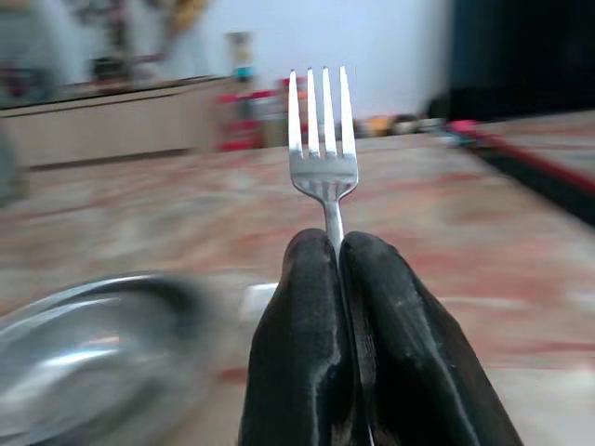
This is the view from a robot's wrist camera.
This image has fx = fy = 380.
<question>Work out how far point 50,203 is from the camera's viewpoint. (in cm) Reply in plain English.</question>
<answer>Along the camera's viewing axis, point 50,203 is 80.6 centimetres out.</answer>
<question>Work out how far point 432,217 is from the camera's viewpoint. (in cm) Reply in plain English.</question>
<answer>Along the camera's viewing axis, point 432,217 is 44.6 centimetres out.</answer>
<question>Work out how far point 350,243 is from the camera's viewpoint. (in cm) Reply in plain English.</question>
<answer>Along the camera's viewing axis, point 350,243 is 8.5 centimetres out.</answer>
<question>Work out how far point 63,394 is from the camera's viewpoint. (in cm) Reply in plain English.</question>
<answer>Along the camera's viewing axis, point 63,394 is 23.4 centimetres out.</answer>
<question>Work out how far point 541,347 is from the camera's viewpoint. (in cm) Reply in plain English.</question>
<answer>Along the camera's viewing axis, point 541,347 is 24.2 centimetres out.</answer>
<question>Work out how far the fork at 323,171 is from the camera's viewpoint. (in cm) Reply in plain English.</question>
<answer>Along the camera's viewing axis, the fork at 323,171 is 12.7 centimetres out.</answer>
